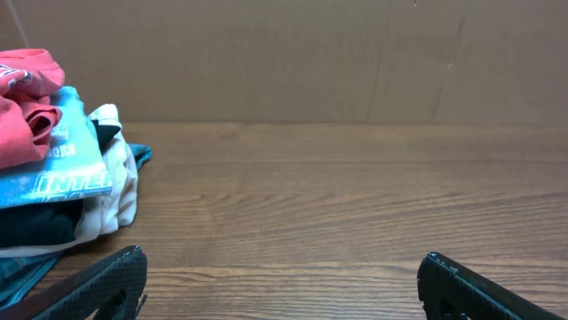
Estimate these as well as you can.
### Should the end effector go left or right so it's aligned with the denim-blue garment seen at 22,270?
left

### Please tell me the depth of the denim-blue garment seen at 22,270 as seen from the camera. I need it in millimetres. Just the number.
259

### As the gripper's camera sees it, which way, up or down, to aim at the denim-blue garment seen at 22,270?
down

